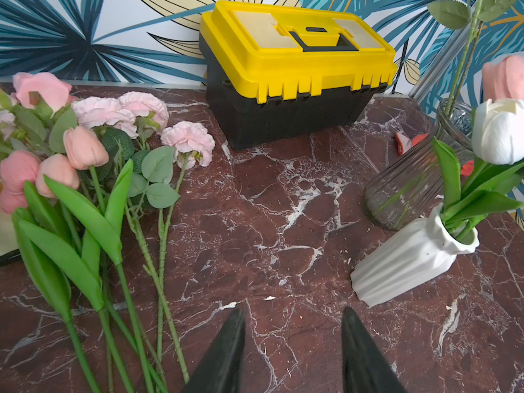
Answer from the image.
<question>If this photo were printed and then turned round through a full circle, which side would the white vase be on, left or right?</question>
<answer>right</answer>
<question>Does the white vase lie within pixel columns width / 2 to width?</question>
<answer>yes</answer>
